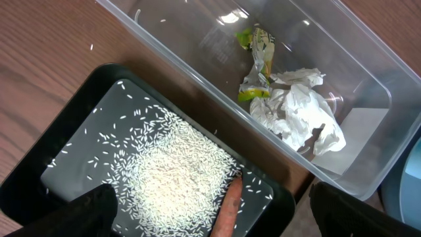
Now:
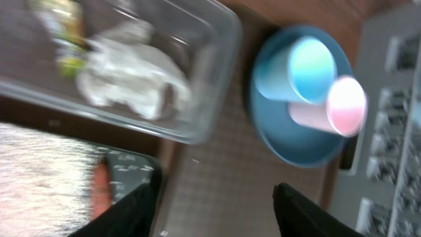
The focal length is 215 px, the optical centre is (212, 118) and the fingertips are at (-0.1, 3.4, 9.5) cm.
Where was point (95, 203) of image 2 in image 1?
[222, 210]
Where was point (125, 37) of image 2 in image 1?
[307, 83]
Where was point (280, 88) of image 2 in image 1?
out of view
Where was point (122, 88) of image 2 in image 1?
[287, 124]
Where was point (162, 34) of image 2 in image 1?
[325, 84]
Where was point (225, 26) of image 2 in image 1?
[413, 100]
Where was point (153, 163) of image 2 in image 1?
[275, 194]
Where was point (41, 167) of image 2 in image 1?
[197, 165]
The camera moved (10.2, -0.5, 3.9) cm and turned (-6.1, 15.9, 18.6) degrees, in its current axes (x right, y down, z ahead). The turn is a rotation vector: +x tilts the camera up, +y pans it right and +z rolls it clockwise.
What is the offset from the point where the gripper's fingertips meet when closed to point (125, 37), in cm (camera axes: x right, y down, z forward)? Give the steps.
Match in image 1: (307, 83)
Lens distortion: small
Corrected for the turn = (307, 83) rotated by (6.1, -15.9, -18.6) degrees = (226, 44)
Parallax in x = 226 - 125 = 101 px
Pixels from centre = 226 - 212 = 14 px
Depth = (focal length × move right - pixels from centre × move ahead) / parallax = (215 × 10.2 - 14 × 3.9) / 101 = (2193 - 54.6) / 101 = 2138.4 / 101 = 21.2 cm
Right of the camera = (x - centre x) × depth / focal length = (125 - 212) × 21.2 / 215 = -8.6 cm
Down from the camera = (y - centre y) × depth / focal length = (37 - 118) × 21.2 / 215 = -8.0 cm
From the fingertips = (right, down, depth) - fingertips = (-8.6, -8.0, 21.2) - (-0.1, 3.4, 9.5) = (-8.5, -11.4, 11.7) cm
Would the fingertips close on that exact spot? no
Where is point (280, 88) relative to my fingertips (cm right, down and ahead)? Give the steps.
Match in image 1: out of view, so can't triangulate
Depth ≈ 26.8 cm
Right of the camera = (x - centre x) × depth / focal length = (280 - 212) × 26.8 / 215 = 8.5 cm
Down from the camera = (y - centre y) × depth / focal length = (88 - 118) × 26.8 / 215 = -3.7 cm
From the fingertips = (right, down, depth) - fingertips = (8.5, -3.7, 26.8) - (-0.1, 3.4, 9.5) = (8.6, -7.1, 17.3) cm
Would the fingertips close on that exact spot? no
